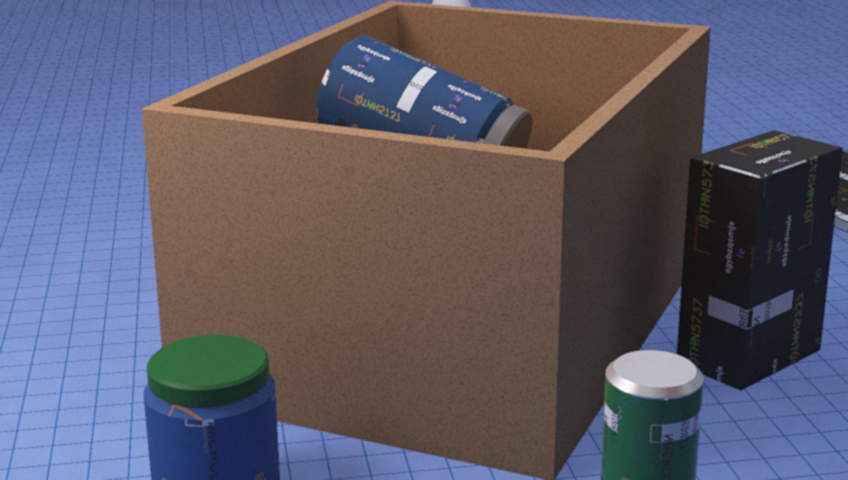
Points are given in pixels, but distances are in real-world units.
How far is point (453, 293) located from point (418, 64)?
0.24 m

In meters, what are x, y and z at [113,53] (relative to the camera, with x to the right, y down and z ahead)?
(-0.462, -0.278, 2.015)

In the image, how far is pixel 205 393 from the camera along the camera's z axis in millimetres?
798

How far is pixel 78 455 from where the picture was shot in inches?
36.22

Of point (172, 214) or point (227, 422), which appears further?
point (172, 214)

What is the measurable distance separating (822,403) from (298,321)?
0.39 m

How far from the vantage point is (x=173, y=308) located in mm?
966

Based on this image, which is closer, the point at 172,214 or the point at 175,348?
the point at 175,348

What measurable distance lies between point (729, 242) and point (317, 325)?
11.92 inches

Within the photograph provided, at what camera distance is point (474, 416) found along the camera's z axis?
89.3cm

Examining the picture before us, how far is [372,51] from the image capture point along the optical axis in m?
1.05

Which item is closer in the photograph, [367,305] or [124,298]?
[367,305]

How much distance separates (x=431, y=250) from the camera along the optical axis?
863mm

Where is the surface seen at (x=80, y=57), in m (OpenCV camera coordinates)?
(-0.506, -0.269, 1.993)

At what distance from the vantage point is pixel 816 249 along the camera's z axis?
101.7 centimetres

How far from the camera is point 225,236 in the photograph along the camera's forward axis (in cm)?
92.6
